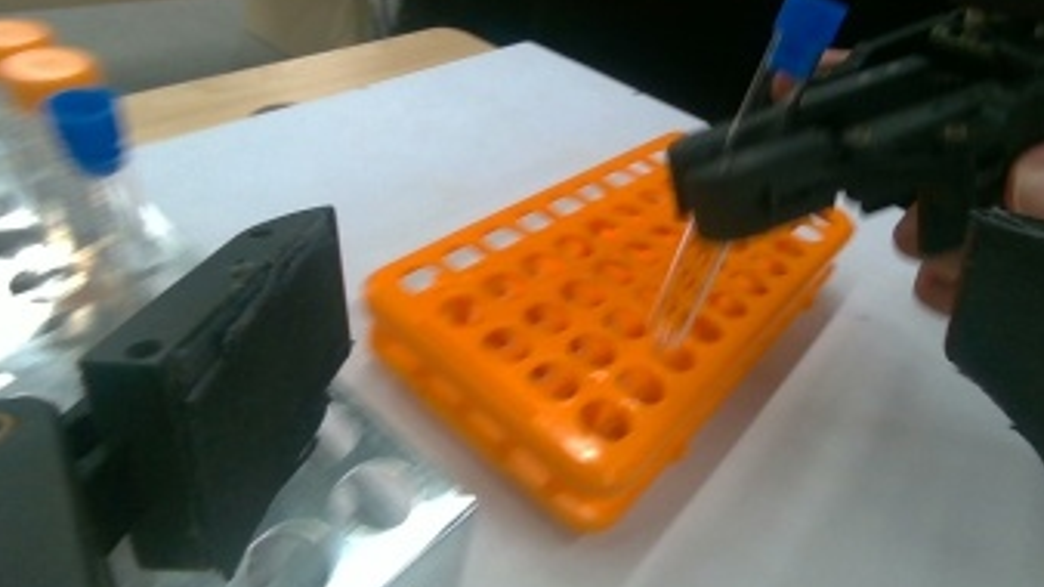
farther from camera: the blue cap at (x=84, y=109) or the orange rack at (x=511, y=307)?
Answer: The orange rack
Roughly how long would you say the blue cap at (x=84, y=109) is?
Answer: 21 mm
